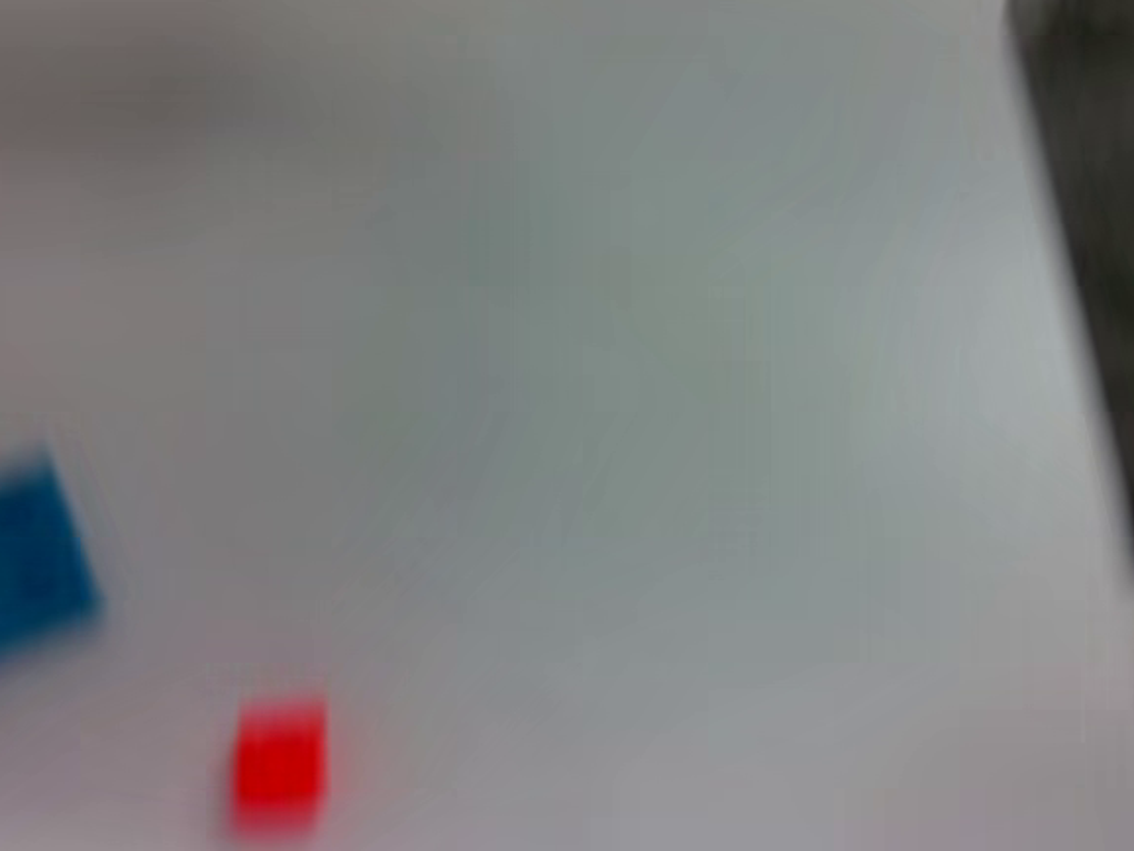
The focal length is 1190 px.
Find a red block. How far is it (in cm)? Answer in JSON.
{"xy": [279, 759], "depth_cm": 23.8}
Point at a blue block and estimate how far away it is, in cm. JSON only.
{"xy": [14, 567], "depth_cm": 24.4}
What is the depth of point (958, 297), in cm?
32.2
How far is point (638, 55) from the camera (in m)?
0.344
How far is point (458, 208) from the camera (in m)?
0.310
